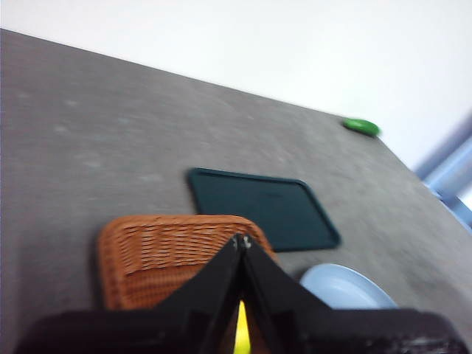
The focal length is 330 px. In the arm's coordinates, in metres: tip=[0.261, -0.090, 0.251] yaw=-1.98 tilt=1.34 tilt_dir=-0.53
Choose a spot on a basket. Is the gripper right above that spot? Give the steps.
Basket: at (163, 254)
Going straight down, the gripper lands: below the picture
Offset right in the picture ≈ 0.004 m
Offset up in the picture ≈ 0.164 m
Picture right, in the arm's axes = (cos(yaw), sin(yaw)) = (cos(-1.98), sin(-1.98)) = (-0.398, -0.917)
Picture up, in the arm's axes = (-sin(yaw), cos(yaw)) = (0.917, -0.398)
Move = offset right · picture right + offset up · picture up = 0.004 · (-0.398, -0.917) + 0.164 · (0.917, -0.398) = (0.149, -0.069) m
New position = tip + move = (0.261, -0.090) + (0.149, -0.069) = (0.410, -0.159) m
Distance to move = √(0.149² + (-0.069)²) = 0.164 m
Lined up (within 0.02 m)? 0.164 ≥ 0.02, so no
